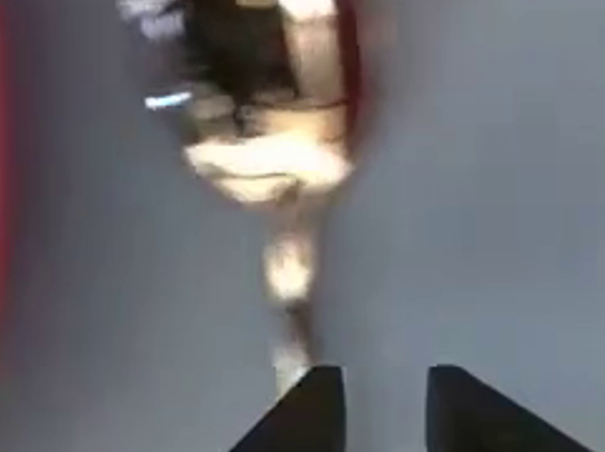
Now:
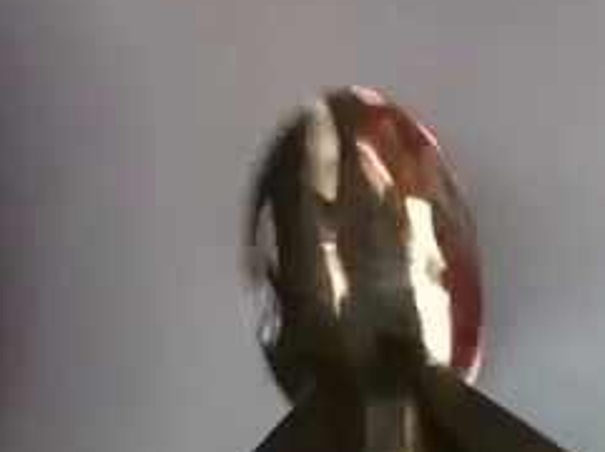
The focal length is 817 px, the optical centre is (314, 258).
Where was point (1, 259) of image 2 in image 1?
[50, 60]
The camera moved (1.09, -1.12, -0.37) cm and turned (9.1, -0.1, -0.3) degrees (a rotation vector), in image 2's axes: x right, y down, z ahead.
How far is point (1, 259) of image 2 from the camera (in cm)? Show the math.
Match in image 1: (50, 60)
Lens distortion: small
Without the rotation = (50, 60) rotated by (-9.1, 0.1, 0.3) degrees = (59, 192)
Parallax in y = 192 - 259 = -67 px
Pixels from centre = 192 - 258 = -66 px
Depth = (focal length · move down - pixels from centre · move ahead) / parallax = (817 · (-1.12) - (-66) · (-0.37)) / (-67) = (-915.04 - 24.42) / (-67) = -939.46 / (-67) = 14.0 cm
